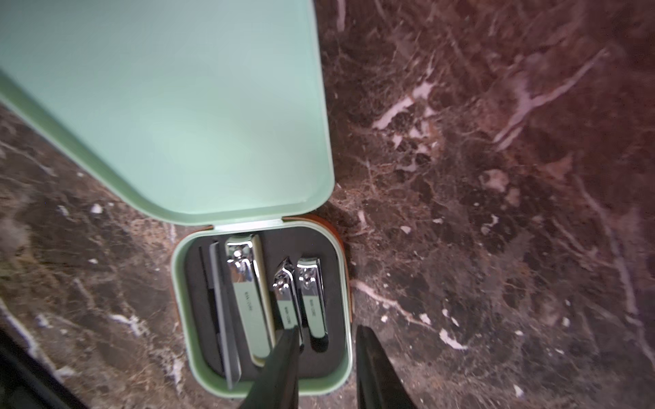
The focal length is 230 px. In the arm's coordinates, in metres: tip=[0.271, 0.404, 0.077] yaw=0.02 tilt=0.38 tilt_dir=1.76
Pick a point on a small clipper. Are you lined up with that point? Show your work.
Small clipper: pixel (311, 297)
Spot straight below the gripper: (331, 289)
Error right in the picture ≈ -0.012 m
Error up in the picture ≈ -0.004 m
Picture right, in the arm's axes = (cos(yaw), sin(yaw)) = (cos(0.02), sin(0.02)) = (1.000, 0.020)
Picture up, in the arm's axes = (-sin(yaw), cos(yaw)) = (-0.020, 1.000)
Move = error right × picture right + error up × picture up = -0.012 × (1.000, 0.020) + (-0.004) × (-0.020, 1.000) = (-0.012, -0.004) m
Goal = tip + move = (0.271, 0.404) + (-0.012, -0.004) = (0.259, 0.400) m
Length of the move = √((-0.012)² + (-0.004)²) = 0.013 m
Lined up (within 0.02 m)? 0.013 < 0.02, so yes
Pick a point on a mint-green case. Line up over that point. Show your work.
Mint-green case: pixel (178, 283)
Spot straight below the gripper: (331, 289)
Error right in the picture ≈ -0.096 m
Error up in the picture ≈ 0.003 m
Picture right, in the arm's axes = (cos(yaw), sin(yaw)) = (cos(0.02), sin(0.02)) = (1.000, 0.020)
Picture up, in the arm's axes = (-sin(yaw), cos(yaw)) = (-0.020, 1.000)
Move = error right × picture right + error up × picture up = -0.096 × (1.000, 0.020) + 0.003 × (-0.020, 1.000) = (-0.096, 0.001) m
Goal = tip + move = (0.271, 0.404) + (-0.096, 0.001) = (0.175, 0.405) m
Length of the move = √((-0.096)² + 0.001²) = 0.096 m
Lined up before moving (within 0.02 m)? 0.096 ≥ 0.02, so no
